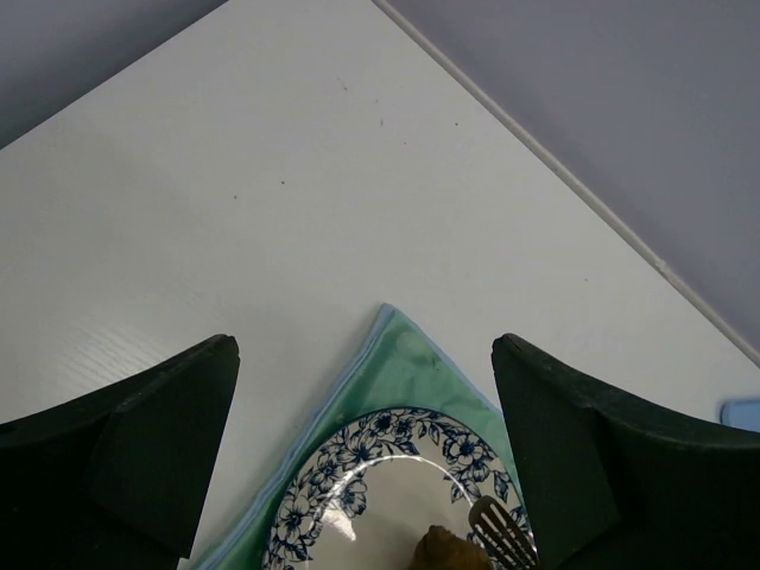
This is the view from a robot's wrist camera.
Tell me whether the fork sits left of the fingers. No
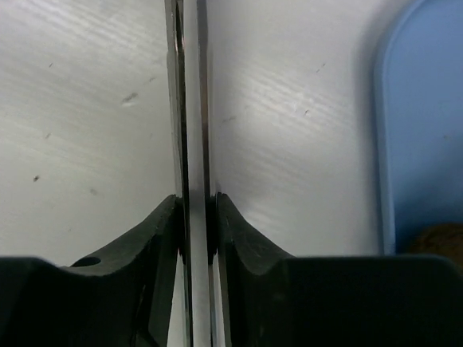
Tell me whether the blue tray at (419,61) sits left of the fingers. No
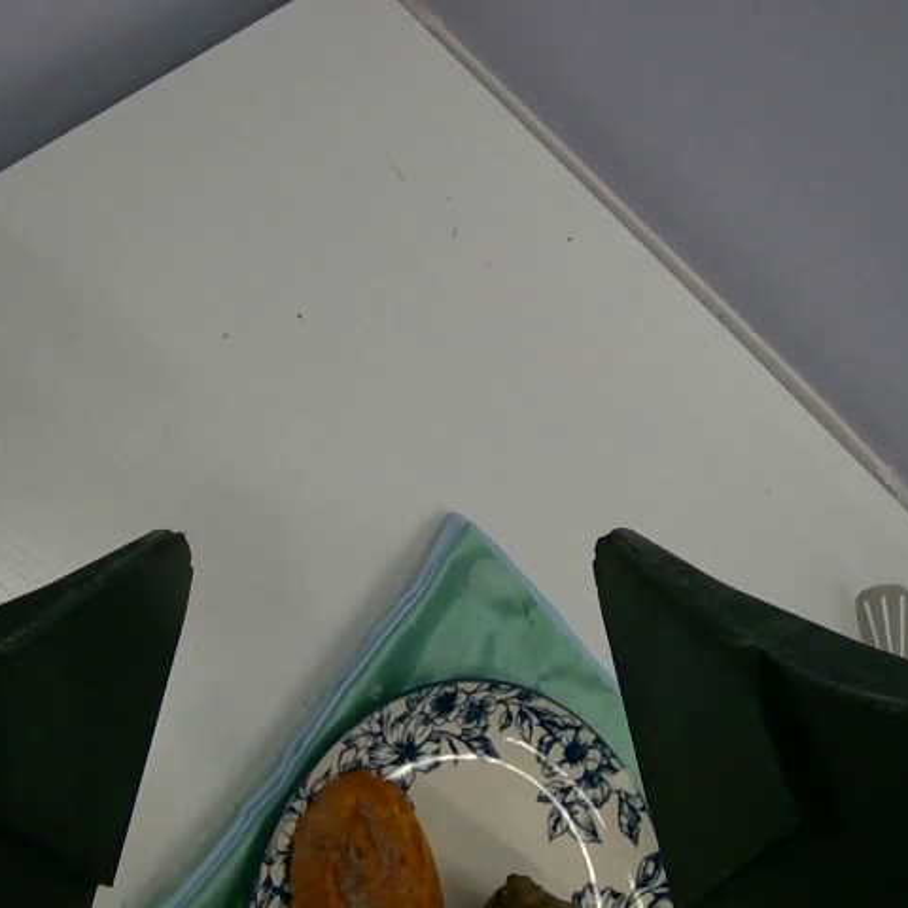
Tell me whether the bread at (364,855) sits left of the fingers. Yes
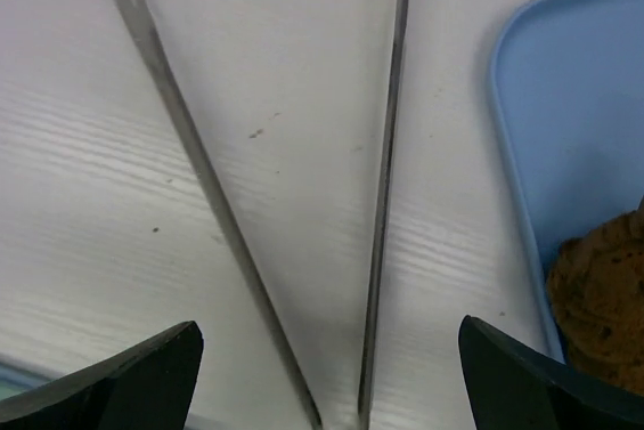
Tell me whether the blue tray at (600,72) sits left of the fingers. No
